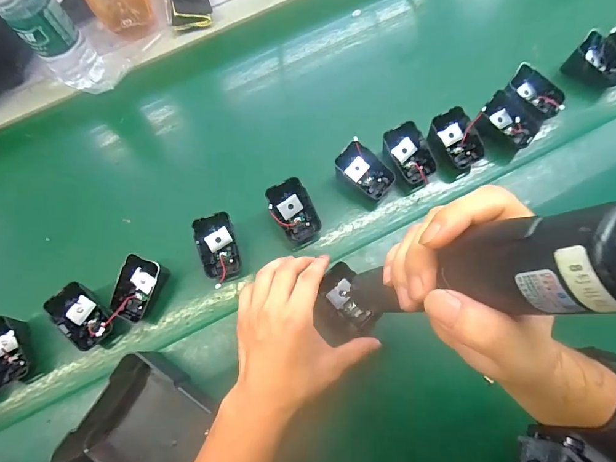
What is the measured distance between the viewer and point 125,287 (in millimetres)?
383

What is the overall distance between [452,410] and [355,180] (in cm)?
25.9

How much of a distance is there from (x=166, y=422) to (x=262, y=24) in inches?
22.39

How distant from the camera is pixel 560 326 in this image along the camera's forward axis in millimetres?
1015

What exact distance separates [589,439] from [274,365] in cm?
21.1

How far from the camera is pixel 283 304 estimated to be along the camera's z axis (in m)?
0.300

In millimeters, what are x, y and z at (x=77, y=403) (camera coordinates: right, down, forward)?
(-246, 184, 366)

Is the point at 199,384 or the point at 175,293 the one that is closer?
the point at 199,384

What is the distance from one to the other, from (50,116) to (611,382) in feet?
2.254

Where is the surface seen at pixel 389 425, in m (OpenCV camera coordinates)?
(0.080, 0.194, 0.353)

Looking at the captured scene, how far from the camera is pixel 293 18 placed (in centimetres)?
56.5

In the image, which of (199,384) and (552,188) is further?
(552,188)

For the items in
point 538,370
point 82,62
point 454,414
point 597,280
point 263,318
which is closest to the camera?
point 597,280

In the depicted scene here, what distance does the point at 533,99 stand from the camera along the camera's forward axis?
444mm

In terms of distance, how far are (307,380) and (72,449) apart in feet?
0.749

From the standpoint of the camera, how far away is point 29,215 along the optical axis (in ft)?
1.939

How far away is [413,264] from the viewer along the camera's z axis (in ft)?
0.625

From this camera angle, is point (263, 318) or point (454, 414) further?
point (454, 414)

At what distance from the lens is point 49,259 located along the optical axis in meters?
0.648

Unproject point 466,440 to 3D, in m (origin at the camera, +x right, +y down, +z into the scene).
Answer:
(0.148, 0.197, 0.336)

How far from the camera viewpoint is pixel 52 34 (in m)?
0.424

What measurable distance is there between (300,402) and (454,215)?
201 mm

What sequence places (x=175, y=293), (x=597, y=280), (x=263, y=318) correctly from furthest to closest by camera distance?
1. (x=175, y=293)
2. (x=263, y=318)
3. (x=597, y=280)
